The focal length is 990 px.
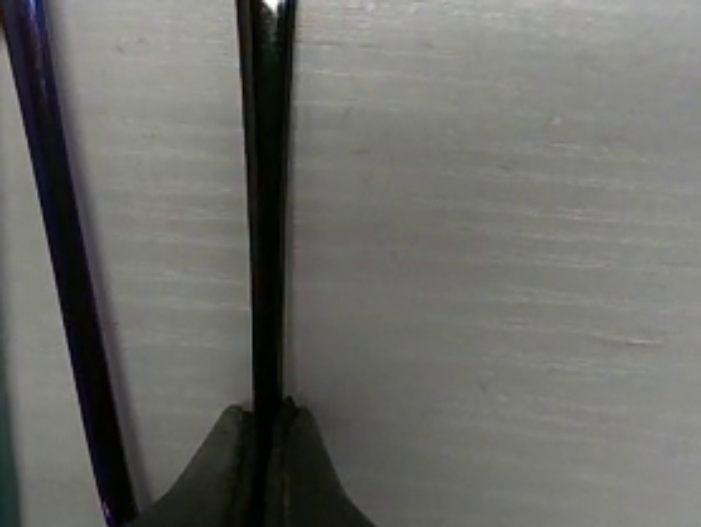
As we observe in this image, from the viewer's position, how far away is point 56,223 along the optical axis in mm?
140

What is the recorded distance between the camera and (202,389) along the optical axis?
5.83 inches

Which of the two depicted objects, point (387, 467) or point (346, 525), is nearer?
point (346, 525)

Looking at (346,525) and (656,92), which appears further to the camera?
(656,92)

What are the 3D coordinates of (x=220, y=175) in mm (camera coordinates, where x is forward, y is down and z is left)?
(141, -12, 19)

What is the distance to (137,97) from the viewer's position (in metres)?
0.14

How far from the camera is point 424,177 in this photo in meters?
0.14

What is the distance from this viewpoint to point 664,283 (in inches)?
5.57

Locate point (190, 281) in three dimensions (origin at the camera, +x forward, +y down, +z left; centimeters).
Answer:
(14.5, 0.3, 2.4)

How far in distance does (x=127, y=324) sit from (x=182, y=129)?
0.099 feet

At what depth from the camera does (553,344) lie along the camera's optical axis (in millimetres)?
144

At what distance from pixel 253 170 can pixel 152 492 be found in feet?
0.17

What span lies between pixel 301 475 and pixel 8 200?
64mm

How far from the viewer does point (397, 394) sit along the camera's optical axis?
14.7cm

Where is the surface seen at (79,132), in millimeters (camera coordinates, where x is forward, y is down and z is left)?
(141, -19, 39)

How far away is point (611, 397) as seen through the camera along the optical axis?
14.5 centimetres

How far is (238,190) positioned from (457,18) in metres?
0.04

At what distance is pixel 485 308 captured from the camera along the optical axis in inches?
5.65

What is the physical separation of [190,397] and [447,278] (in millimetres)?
43

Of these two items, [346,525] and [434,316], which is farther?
[434,316]

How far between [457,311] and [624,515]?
0.134ft
